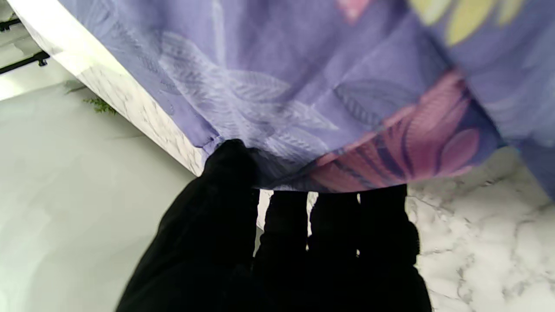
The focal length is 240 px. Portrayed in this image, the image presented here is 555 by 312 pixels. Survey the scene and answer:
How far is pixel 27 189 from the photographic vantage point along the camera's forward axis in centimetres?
44.6

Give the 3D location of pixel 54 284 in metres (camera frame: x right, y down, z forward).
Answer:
(-0.337, 0.184, 0.360)

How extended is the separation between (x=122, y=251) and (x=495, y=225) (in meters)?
0.500

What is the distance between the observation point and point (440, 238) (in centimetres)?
18.4

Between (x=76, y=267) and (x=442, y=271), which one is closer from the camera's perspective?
(x=442, y=271)

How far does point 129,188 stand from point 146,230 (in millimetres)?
103

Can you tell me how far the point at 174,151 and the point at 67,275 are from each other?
266mm

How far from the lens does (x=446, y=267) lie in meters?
0.200

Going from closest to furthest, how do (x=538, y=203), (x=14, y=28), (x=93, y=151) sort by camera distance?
(x=538, y=203) < (x=93, y=151) < (x=14, y=28)

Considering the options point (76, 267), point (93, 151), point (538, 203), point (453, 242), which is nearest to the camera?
point (538, 203)

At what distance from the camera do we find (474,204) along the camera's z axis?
14.9 cm

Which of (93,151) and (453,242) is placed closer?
(453,242)

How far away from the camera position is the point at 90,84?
595mm

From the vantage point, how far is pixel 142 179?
0.507m

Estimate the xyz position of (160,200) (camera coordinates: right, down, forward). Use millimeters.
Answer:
(-230, 72, 486)

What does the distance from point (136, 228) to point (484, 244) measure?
0.497 metres

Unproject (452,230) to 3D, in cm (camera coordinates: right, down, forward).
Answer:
(13.2, 4.7, 17.2)

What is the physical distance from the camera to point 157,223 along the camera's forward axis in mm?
460

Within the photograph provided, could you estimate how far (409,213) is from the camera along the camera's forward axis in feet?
0.619

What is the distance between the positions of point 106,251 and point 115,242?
0.019m

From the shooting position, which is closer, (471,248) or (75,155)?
(471,248)

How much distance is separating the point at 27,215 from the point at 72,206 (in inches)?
2.63

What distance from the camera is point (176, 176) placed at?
0.527 metres
